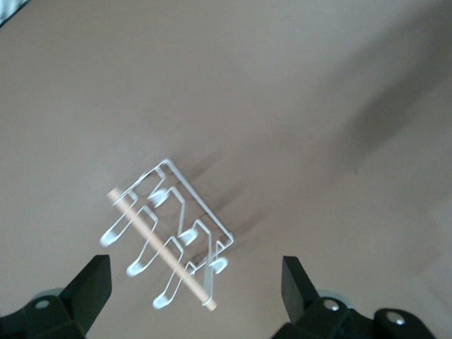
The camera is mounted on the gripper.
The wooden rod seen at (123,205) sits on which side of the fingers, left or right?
Left
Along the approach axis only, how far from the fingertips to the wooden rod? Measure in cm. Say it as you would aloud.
Twenty-eight centimetres
